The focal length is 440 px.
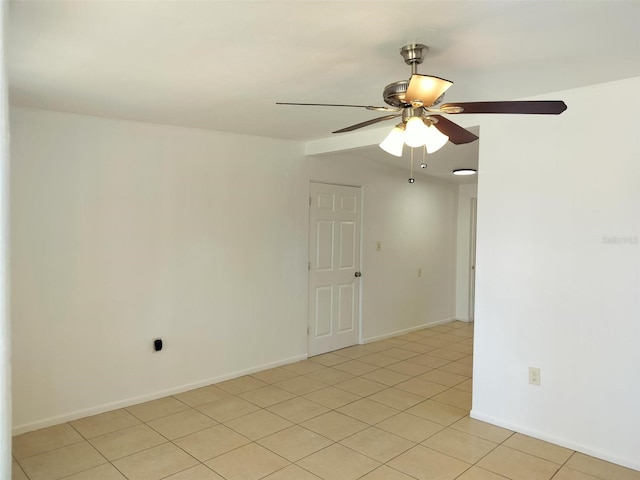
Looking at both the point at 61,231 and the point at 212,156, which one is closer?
the point at 61,231

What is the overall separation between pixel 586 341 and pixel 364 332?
9.90 ft

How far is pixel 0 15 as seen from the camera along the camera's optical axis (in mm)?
1391

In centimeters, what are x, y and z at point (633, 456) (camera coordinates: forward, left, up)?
(267, -189, -130)

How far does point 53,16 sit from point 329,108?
1820 mm

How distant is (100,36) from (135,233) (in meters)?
1.90

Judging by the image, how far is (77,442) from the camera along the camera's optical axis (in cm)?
298

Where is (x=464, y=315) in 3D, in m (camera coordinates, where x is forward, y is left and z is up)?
(7.13, -2.32, -1.21)

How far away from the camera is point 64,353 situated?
329cm

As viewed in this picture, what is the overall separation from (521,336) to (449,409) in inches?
34.9

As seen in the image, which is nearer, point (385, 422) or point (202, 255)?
point (385, 422)

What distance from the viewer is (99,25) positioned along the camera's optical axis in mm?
1879

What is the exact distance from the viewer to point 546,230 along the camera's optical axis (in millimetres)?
3004

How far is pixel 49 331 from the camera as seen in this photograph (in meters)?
3.22

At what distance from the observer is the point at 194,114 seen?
11.2ft

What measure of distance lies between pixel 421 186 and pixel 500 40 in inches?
174

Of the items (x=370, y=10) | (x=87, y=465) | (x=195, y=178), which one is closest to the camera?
(x=370, y=10)

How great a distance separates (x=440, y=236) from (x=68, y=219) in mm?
5155

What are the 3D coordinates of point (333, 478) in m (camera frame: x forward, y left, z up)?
(2.55, -0.08, -1.37)

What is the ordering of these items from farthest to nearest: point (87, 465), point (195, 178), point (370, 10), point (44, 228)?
point (195, 178) > point (44, 228) > point (87, 465) > point (370, 10)

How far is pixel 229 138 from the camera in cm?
414

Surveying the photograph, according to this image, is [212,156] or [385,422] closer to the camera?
[385,422]

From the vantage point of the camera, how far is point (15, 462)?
2.72 metres
